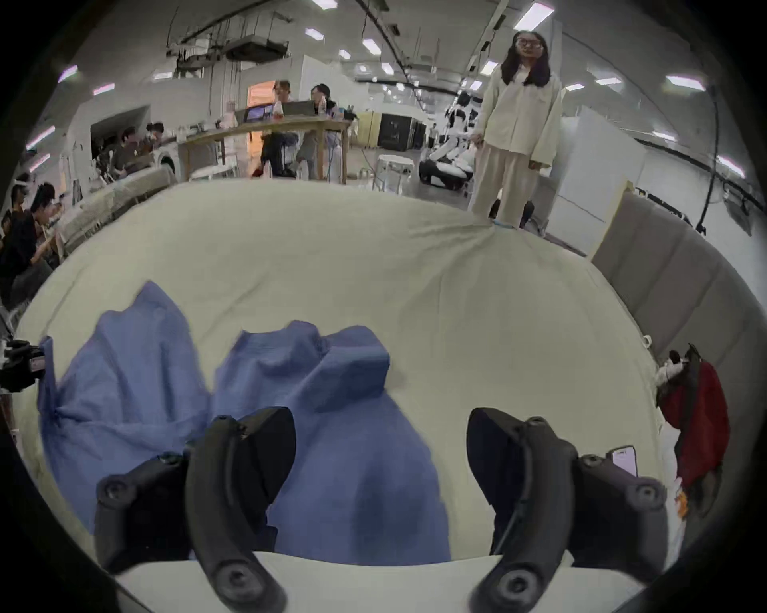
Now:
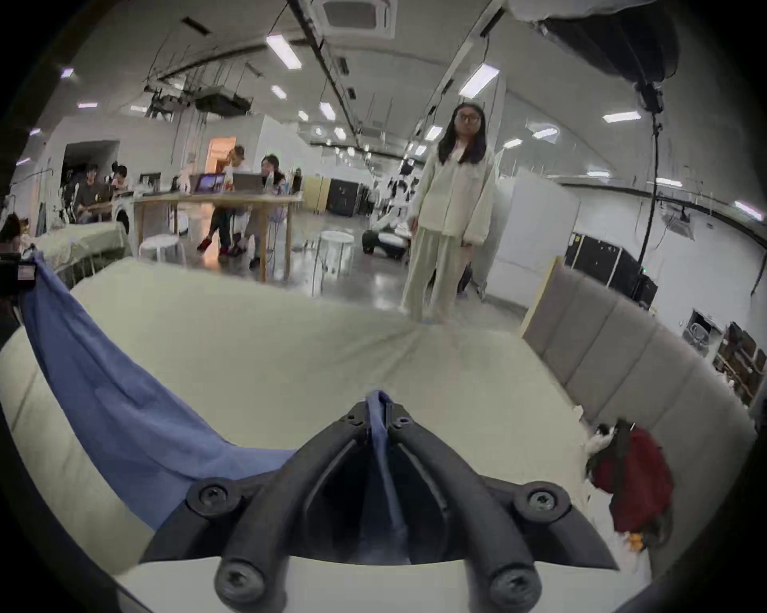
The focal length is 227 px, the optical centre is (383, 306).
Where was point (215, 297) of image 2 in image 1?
[275, 194]
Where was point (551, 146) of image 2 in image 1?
[615, 95]
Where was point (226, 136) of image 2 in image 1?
[265, 81]
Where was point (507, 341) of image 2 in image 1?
[577, 260]
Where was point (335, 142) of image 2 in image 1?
[382, 78]
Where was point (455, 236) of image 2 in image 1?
[523, 154]
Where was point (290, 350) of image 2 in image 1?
[359, 226]
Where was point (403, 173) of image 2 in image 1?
[460, 103]
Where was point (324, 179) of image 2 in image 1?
[374, 114]
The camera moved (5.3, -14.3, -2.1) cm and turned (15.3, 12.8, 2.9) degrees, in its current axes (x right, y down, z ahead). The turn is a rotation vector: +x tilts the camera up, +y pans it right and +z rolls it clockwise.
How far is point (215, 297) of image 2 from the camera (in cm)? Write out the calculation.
In image 1: (275, 194)
Lens distortion: too large to triangulate
Depth by eye ≈ 59.8 cm
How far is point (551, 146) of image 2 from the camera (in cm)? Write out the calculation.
In image 1: (615, 95)
Lens distortion: too large to triangulate
Depth by eye ≈ 454.3 cm
